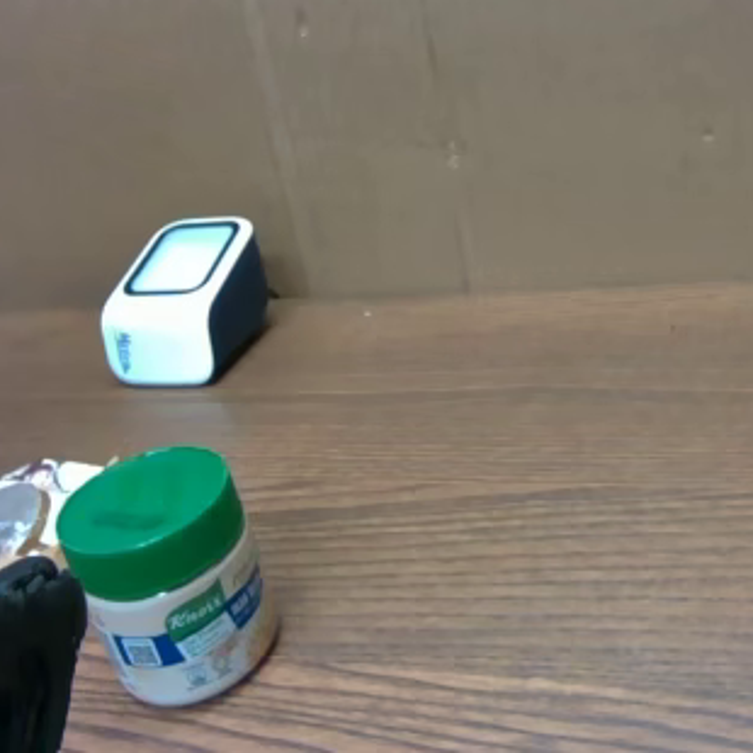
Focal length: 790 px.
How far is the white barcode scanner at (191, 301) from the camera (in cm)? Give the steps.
True span ≈ 11.5 cm
Edge pixels: (108, 301), (265, 301)
Span in the image = 265 - 108 = 157 px
Depth = focal length * true span / span in the image = 790 * 11.5 / 157 = 57.9 cm
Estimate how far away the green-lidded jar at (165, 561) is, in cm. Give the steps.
True span ≈ 9.8 cm
Edge pixels: (126, 462), (217, 690)
Span in the image = sqrt((217 - 126)^2 + (690 - 462)^2) = 245 px
Depth = focal length * true span / span in the image = 790 * 9.8 / 245 = 31.6 cm
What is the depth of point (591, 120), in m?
0.59
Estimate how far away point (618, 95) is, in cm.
57.6
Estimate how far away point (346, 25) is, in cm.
59.5
